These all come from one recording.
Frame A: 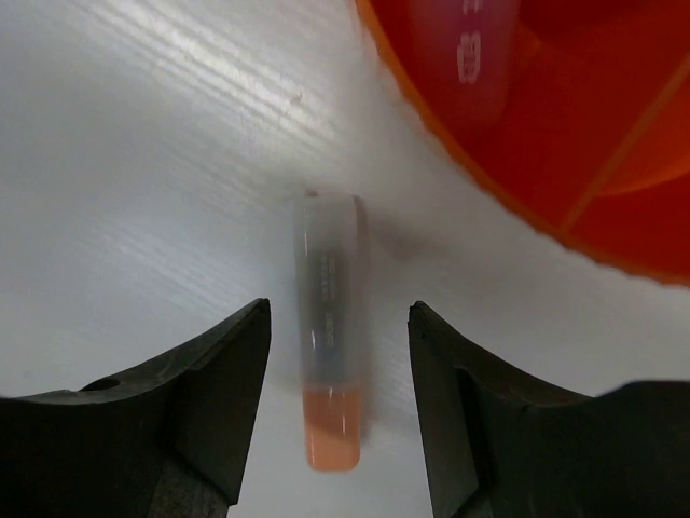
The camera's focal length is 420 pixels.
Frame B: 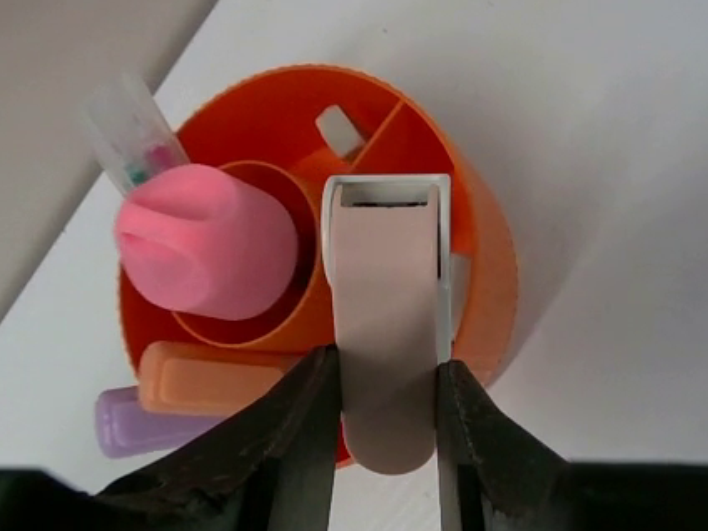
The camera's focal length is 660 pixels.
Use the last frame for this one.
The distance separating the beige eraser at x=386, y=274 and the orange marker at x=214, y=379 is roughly 10.0 centimetres.
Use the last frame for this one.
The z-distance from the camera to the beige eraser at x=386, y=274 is 13.7 centimetres.
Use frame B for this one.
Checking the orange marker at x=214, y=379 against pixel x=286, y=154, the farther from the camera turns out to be pixel x=286, y=154.
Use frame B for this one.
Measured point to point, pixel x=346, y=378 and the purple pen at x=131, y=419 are 10.6 centimetres apart.
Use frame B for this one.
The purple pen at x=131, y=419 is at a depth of 22.1 centimetres.
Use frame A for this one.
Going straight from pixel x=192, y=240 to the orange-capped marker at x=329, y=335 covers 6.5 centimetres.
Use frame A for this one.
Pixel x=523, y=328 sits 17.5 centimetres from the camera.
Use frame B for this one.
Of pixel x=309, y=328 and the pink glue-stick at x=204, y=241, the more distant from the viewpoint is pixel x=309, y=328.
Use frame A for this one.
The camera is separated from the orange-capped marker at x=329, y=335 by 16.6 centimetres.
